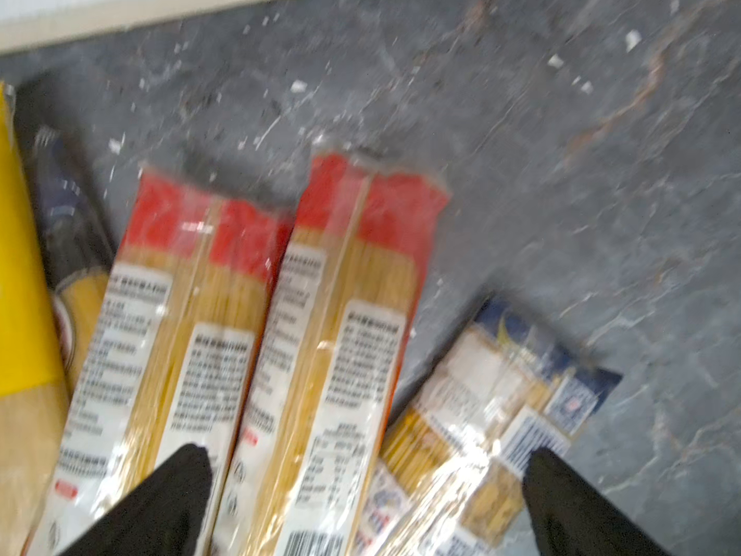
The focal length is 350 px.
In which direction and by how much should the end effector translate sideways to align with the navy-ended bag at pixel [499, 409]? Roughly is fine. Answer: 7 cm right
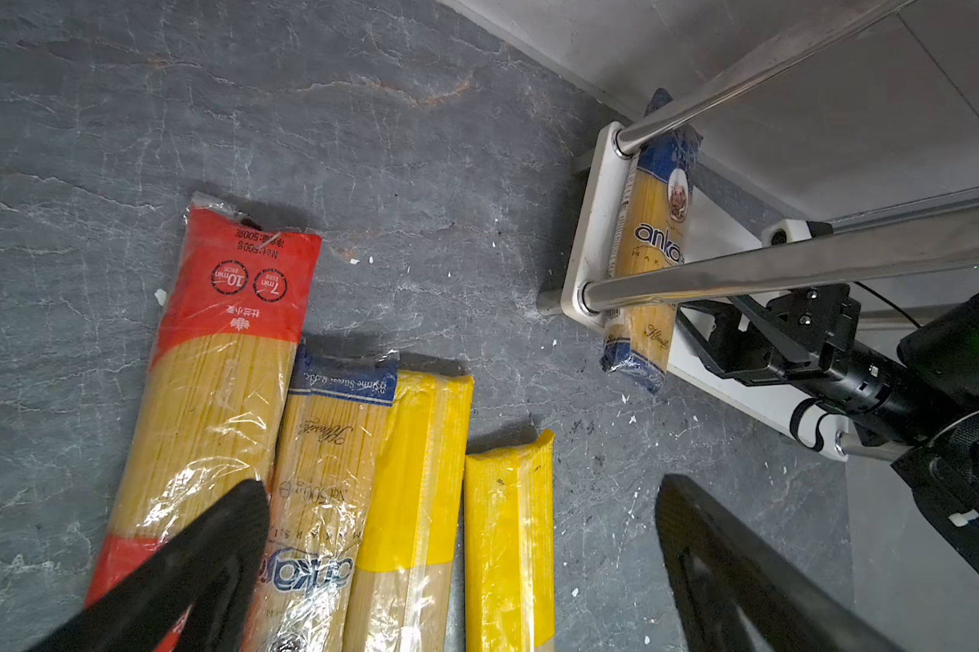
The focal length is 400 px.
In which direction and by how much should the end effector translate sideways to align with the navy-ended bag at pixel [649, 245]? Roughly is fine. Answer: 17 cm right
